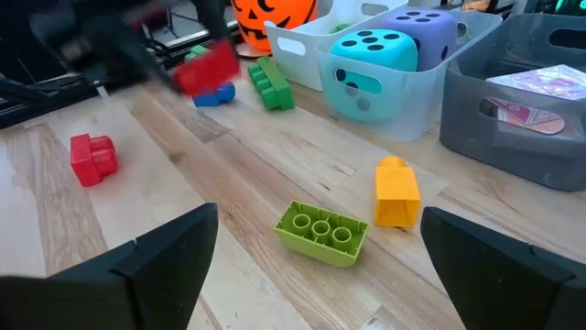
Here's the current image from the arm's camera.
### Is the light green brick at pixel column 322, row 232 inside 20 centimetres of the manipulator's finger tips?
Yes

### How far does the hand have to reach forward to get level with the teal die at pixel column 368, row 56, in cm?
22.5 centimetres

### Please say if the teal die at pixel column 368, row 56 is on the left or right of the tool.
Right

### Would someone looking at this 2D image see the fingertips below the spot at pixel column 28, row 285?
No

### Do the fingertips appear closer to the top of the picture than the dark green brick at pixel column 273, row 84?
No

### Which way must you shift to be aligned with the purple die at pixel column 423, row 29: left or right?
Right

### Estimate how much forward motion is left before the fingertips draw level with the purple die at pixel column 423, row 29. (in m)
0.282 metres

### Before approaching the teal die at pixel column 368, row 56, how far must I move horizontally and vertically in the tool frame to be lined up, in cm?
6.4 centimetres right, 5.5 centimetres up

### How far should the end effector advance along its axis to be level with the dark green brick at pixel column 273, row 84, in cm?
31.6 centimetres

